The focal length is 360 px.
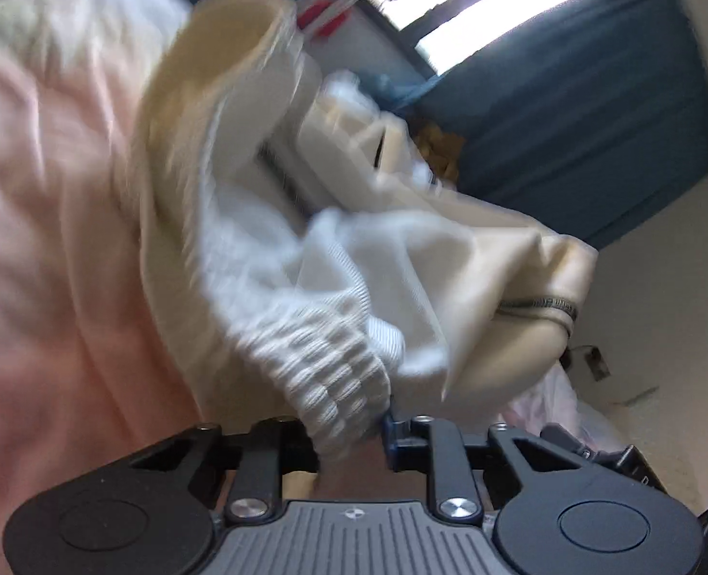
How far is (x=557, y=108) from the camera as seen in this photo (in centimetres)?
132.1

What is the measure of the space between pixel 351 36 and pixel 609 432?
5.588ft

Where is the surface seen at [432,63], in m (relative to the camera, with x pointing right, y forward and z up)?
(0.363, 1.414, 1.050)

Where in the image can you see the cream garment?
(265, 222)

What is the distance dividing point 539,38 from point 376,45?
2.280 ft

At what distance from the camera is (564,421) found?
76.0 cm

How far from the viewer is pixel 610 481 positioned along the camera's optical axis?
5.4 centimetres

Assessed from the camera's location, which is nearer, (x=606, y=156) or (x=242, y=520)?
(x=242, y=520)

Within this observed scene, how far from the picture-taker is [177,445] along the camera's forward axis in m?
0.08

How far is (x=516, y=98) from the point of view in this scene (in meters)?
1.30

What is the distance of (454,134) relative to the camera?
1.39 m

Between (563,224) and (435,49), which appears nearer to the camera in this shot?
(435,49)

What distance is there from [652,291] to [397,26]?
1.84m

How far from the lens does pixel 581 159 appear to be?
4.886 feet

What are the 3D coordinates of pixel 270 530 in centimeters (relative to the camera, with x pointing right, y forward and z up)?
(-1.5, 5.1, -4.1)

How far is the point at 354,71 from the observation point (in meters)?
1.29

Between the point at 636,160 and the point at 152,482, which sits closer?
the point at 152,482

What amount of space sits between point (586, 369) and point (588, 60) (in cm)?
151.9
